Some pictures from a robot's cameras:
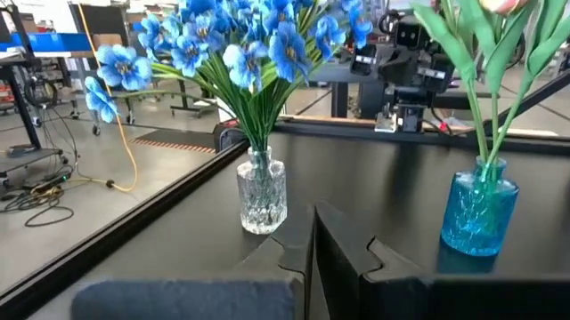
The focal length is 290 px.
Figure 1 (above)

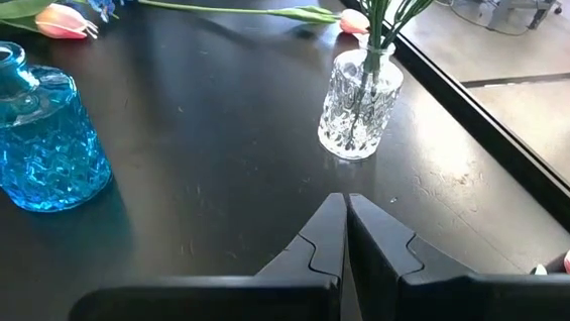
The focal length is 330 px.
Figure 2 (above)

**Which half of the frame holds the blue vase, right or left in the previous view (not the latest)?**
Right.

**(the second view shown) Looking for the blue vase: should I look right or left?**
Left.

